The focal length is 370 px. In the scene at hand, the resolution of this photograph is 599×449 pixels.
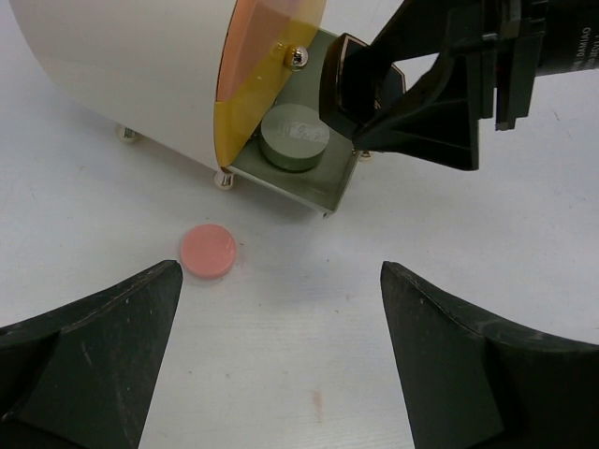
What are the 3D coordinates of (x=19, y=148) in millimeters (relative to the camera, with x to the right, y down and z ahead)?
(-298, -87, 397)

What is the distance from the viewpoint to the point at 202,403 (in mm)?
331

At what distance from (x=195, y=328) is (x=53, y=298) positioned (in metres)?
0.14

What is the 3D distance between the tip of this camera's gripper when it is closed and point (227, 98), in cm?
15.6

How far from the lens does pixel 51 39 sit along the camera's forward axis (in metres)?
0.26

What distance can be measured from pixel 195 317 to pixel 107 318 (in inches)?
10.88

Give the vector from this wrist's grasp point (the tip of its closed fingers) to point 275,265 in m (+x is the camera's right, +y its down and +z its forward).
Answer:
(-0.013, 0.023, 0.243)

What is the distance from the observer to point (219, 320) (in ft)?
1.19

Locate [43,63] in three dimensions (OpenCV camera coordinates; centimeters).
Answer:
(-19.4, -12.9, 28.4)

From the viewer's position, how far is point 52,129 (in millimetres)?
412

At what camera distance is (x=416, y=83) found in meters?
0.19

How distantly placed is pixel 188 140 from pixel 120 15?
0.10 metres

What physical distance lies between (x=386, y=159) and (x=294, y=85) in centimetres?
14.9

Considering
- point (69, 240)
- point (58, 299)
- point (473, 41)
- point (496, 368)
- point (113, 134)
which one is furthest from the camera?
point (113, 134)

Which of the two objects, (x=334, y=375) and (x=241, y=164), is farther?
(x=241, y=164)

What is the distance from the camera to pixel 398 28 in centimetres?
23.8

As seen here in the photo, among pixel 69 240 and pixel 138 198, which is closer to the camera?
pixel 69 240

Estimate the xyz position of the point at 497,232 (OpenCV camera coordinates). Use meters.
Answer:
(0.255, 0.005, 0.454)

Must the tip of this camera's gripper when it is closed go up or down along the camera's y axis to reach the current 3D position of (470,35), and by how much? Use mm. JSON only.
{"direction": "up", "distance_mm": 95}

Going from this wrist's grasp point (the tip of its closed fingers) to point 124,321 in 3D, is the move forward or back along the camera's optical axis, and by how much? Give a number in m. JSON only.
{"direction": "back", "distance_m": 0.046}

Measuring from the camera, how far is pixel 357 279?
401 millimetres

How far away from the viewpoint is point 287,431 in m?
0.33

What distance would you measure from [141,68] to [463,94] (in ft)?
0.68

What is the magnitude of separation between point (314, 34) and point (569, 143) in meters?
0.42

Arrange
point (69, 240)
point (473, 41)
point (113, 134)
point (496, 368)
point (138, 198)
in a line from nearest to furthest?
point (496, 368)
point (473, 41)
point (69, 240)
point (138, 198)
point (113, 134)

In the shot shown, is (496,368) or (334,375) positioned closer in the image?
(496,368)

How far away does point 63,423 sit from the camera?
7.7cm
